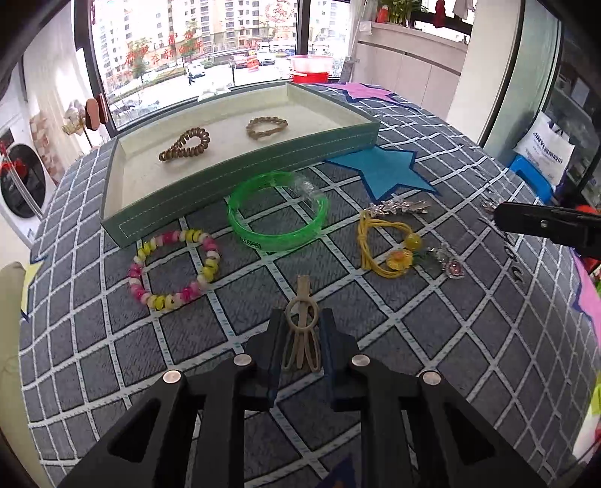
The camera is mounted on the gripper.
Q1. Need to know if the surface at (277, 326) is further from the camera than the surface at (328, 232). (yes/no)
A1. No.

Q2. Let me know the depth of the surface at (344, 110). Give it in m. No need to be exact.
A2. 0.25

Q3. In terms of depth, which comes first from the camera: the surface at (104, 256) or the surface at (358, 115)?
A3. surface at (104, 256)

